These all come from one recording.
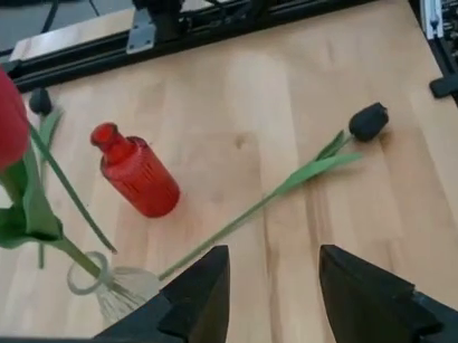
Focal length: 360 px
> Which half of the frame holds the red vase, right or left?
Left.
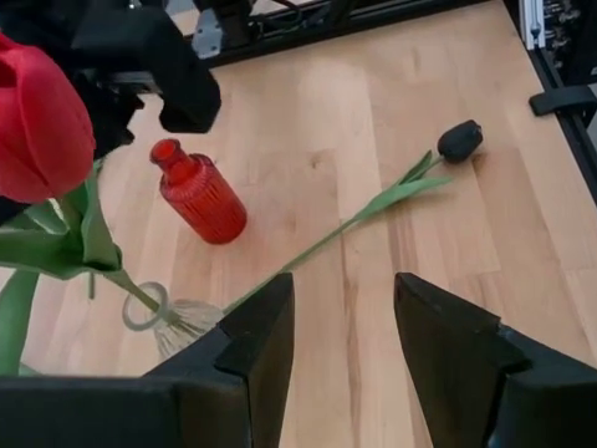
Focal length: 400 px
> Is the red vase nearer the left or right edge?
Left.
